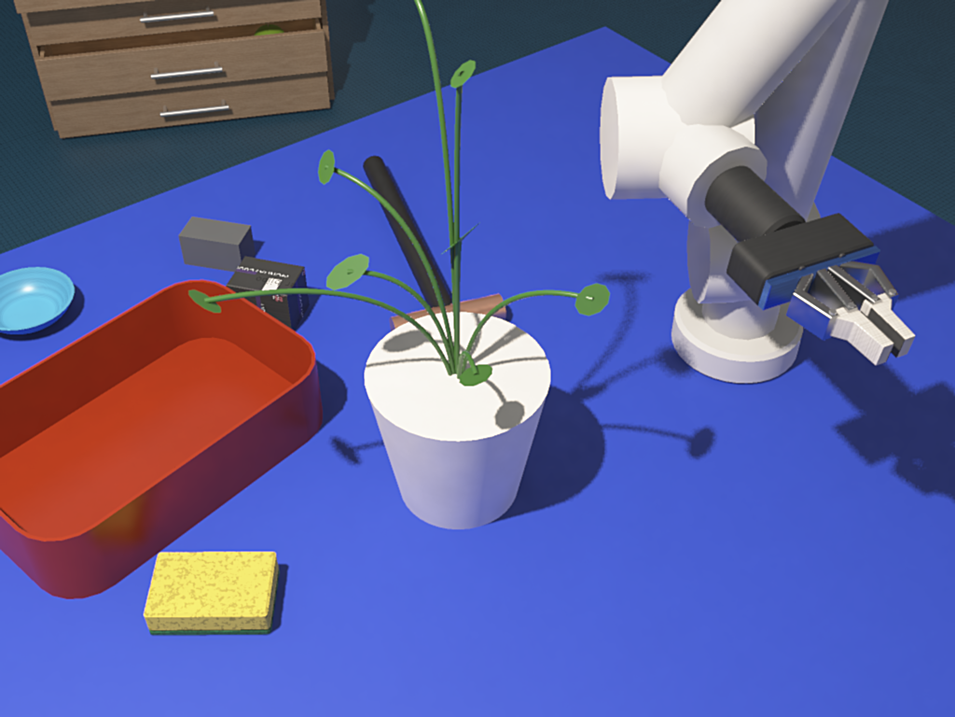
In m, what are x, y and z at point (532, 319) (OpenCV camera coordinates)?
(0.054, -0.038, 1.141)

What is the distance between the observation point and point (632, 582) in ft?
2.99

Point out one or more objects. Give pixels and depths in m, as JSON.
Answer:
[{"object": "block", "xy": [215, 244], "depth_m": 1.173}, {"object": "box", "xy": [272, 278], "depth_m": 1.106}]

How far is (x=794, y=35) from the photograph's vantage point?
782mm

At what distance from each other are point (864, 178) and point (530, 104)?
41.0cm

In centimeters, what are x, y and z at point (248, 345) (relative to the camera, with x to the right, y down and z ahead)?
(-21.6, -1.2, 109.0)

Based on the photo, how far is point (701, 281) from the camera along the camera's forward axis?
1.03 m

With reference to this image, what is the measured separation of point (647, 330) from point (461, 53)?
6.155 feet

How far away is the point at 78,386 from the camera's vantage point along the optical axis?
1032 millimetres

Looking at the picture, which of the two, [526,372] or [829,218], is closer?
[829,218]

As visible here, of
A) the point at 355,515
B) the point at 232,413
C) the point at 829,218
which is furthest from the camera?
the point at 232,413

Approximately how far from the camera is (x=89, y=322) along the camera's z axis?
3.726ft

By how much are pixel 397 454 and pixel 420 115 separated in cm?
64.3

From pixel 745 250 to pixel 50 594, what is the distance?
23.05 inches

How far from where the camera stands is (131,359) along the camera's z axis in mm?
1066

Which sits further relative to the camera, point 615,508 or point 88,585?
point 615,508

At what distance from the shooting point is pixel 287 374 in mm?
1066

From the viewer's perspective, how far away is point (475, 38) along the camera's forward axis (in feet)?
9.53
